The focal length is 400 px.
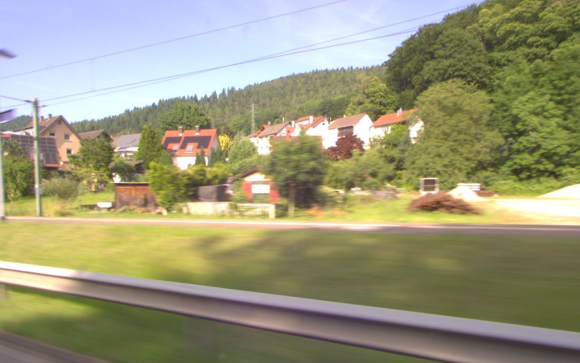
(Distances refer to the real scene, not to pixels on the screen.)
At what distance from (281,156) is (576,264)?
18452mm

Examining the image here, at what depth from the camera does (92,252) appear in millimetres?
7541

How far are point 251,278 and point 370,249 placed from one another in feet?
5.91

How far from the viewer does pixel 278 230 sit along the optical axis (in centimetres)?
718

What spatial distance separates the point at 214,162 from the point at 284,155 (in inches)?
1251

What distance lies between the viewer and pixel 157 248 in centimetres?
707

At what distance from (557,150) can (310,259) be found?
6177 centimetres

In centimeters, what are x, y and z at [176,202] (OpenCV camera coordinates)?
(-807, 142, 2840)

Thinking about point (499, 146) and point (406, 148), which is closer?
point (499, 146)

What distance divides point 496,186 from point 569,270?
2336 inches

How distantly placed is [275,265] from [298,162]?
54.4ft

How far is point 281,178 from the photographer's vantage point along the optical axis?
2275cm

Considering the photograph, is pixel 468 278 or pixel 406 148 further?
pixel 406 148

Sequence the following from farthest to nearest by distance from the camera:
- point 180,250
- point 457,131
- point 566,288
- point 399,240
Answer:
point 457,131 > point 180,250 > point 399,240 > point 566,288

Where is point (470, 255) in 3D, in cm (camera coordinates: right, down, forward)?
(239, 94, 530)

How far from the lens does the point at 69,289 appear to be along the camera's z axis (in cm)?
473

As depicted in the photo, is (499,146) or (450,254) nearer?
(450,254)

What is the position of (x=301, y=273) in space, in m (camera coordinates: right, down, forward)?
(0.16, 1.25, 5.64)

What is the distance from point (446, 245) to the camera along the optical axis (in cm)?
570

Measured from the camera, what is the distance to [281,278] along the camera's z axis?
221 inches

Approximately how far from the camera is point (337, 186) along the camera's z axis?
38.5 m

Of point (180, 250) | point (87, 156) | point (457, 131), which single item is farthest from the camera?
point (457, 131)

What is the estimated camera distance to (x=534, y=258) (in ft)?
16.4
